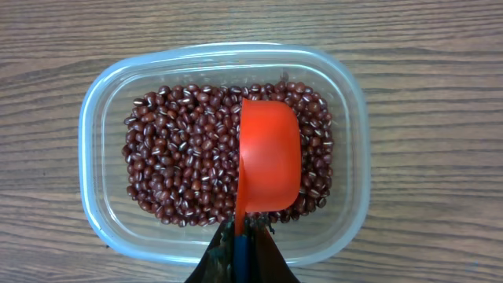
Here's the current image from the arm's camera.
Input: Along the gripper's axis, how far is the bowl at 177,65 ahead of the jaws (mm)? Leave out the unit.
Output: 73
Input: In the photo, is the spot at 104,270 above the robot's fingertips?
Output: no
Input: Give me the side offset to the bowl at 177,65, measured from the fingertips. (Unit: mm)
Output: 40 left
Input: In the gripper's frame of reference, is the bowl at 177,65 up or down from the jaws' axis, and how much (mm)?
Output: 50 up
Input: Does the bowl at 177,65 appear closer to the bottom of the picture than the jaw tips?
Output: no
